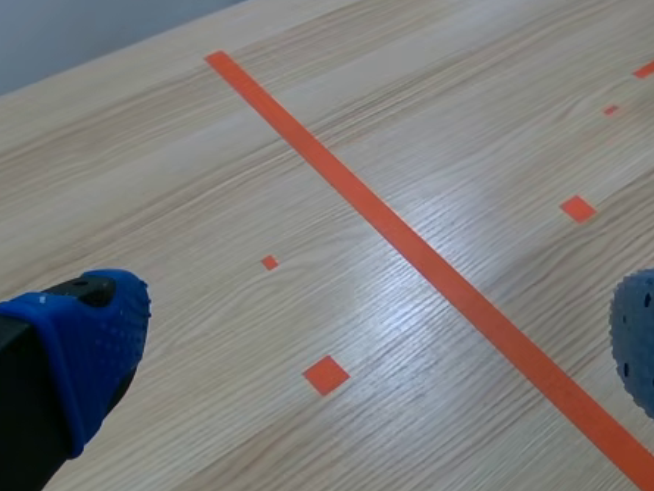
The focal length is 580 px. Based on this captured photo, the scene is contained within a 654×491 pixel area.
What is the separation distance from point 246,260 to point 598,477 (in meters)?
0.243

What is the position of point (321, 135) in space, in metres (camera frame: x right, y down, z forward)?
(-0.005, -0.086, 0.462)

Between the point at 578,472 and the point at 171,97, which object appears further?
the point at 171,97

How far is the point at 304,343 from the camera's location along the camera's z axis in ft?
1.135

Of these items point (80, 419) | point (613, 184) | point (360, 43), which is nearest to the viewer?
point (80, 419)

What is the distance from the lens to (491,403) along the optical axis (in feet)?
1.040

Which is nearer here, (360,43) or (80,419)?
(80,419)

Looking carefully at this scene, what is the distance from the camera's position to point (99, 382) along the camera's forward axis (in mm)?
98

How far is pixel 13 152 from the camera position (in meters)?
0.463

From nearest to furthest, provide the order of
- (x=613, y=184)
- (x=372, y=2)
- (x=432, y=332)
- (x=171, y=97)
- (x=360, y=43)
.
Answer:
(x=432, y=332), (x=613, y=184), (x=171, y=97), (x=360, y=43), (x=372, y=2)

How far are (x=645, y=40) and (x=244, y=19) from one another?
0.374m

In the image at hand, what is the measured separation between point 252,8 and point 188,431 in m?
0.432

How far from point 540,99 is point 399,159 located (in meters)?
0.140

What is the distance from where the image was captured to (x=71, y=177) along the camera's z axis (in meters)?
0.443

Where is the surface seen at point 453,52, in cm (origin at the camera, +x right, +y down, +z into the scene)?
(11.4, -17.3, 52.4)

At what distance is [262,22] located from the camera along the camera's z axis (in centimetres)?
56.7

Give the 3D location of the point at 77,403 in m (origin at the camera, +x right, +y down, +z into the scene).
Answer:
(-0.041, 0.026, 0.093)

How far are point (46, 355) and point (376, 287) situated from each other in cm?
29.2

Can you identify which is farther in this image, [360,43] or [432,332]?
[360,43]

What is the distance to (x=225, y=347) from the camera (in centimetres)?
34.6

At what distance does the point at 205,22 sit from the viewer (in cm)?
57.0

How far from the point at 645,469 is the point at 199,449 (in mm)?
236

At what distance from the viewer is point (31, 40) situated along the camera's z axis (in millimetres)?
1055
